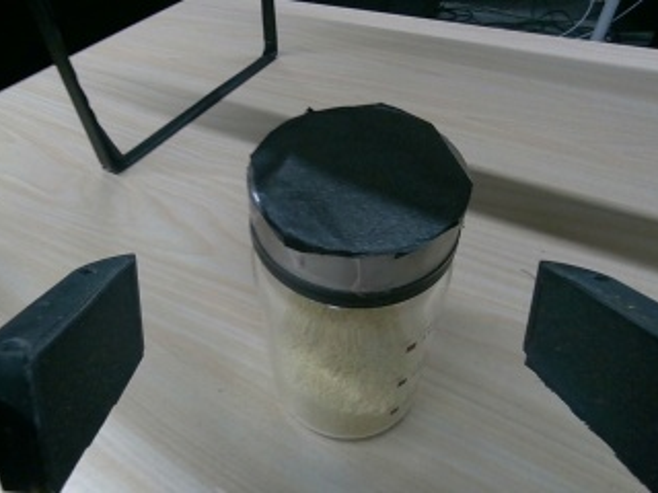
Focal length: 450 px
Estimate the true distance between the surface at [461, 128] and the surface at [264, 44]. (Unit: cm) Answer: 22.0
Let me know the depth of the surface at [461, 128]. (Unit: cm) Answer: 31.7
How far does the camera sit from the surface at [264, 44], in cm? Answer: 42.6
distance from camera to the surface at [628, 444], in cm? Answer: 7.6
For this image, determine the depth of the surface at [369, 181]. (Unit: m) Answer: 0.105
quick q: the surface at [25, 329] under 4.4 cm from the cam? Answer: No.
